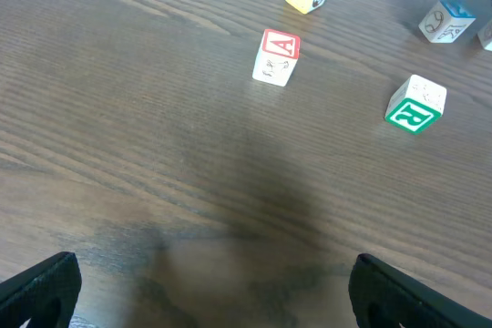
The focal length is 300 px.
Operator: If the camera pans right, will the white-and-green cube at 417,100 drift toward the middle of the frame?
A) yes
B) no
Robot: A
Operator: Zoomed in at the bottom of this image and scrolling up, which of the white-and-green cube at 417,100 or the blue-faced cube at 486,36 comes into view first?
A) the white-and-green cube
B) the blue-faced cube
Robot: A
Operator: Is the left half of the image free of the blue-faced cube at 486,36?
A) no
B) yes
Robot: B
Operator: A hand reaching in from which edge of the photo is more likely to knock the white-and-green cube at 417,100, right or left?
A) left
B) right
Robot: B
